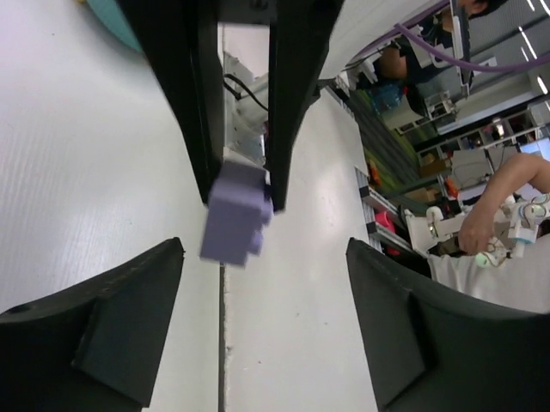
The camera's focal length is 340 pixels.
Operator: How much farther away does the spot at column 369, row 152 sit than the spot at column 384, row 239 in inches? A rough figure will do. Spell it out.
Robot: One hundred eighteen inches.
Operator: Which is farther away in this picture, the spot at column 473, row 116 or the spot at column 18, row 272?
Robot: The spot at column 473, row 116.
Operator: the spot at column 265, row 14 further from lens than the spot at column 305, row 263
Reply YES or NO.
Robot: NO.
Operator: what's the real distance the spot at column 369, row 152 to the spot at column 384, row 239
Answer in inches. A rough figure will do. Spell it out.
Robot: One hundred twenty-five inches.
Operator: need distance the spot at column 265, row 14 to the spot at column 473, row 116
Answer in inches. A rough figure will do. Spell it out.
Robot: Two hundred twenty-one inches.
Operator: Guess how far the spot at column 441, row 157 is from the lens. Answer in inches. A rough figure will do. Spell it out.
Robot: Two hundred four inches.
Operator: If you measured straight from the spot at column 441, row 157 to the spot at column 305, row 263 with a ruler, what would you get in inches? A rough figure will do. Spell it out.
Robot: Two hundred nine inches.
